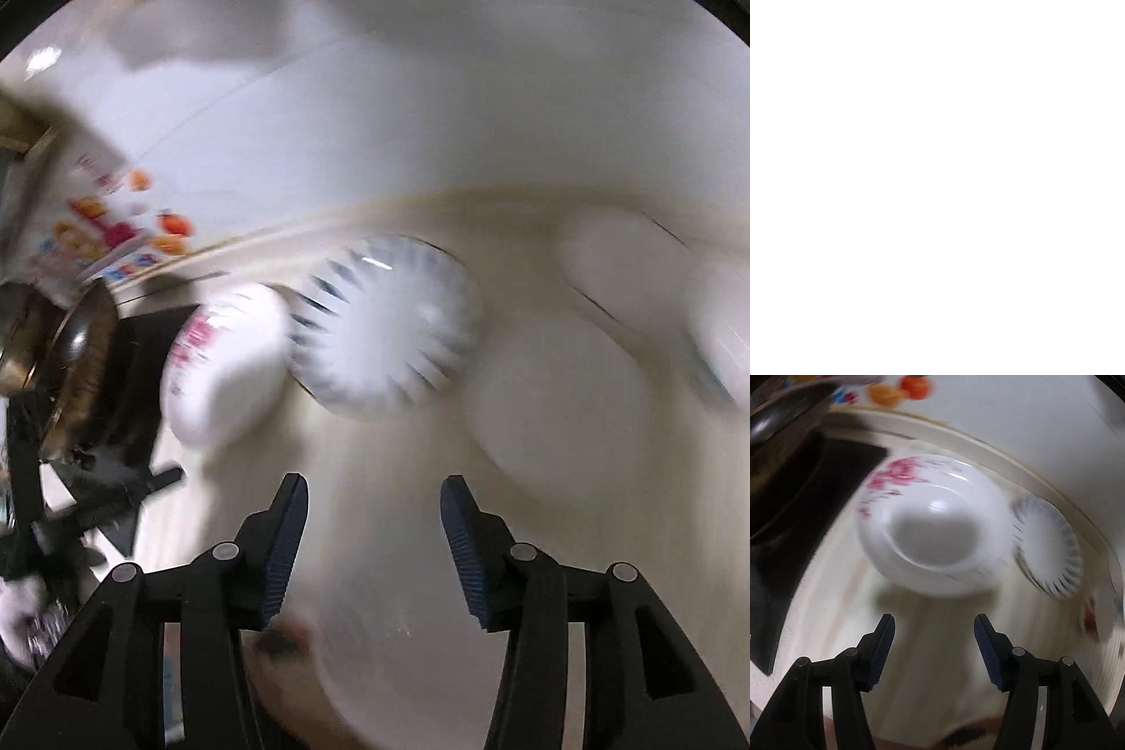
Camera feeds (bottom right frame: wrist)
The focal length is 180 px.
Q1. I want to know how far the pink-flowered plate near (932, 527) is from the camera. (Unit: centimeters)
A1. about 26.9 centimeters

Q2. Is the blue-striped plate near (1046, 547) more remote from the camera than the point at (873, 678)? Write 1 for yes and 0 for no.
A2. 1

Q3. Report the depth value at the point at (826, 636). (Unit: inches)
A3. about 7.3 inches

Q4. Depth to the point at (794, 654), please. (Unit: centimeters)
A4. about 16.3 centimeters

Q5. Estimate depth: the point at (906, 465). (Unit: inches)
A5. about 10.5 inches

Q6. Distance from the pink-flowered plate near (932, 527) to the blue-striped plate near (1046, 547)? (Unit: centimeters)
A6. about 24.0 centimeters

